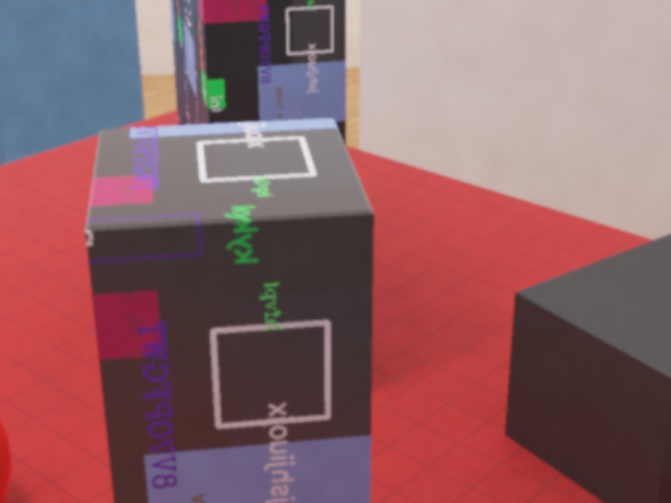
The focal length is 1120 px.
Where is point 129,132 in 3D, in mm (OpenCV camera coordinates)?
(-62, -36, 334)

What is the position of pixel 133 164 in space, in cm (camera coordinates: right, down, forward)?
(-5.6, -2.4, 31.0)

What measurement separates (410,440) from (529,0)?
0.568 meters

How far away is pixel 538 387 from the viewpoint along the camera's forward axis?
49.3 cm

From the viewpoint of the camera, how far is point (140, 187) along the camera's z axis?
0.296m

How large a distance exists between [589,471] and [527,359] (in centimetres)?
5.4

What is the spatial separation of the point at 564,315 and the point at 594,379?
2.9cm

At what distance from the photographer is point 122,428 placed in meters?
0.298

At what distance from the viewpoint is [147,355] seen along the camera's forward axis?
0.951 feet

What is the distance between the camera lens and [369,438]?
1.021ft

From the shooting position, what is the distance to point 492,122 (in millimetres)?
1048

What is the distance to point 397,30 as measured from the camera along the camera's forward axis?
1088 millimetres

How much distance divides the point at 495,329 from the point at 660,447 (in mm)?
179

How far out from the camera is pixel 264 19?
456 mm

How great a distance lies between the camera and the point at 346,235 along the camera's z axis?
28.3 centimetres

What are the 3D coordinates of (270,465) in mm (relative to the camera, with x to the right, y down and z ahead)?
(-18, 59, 310)
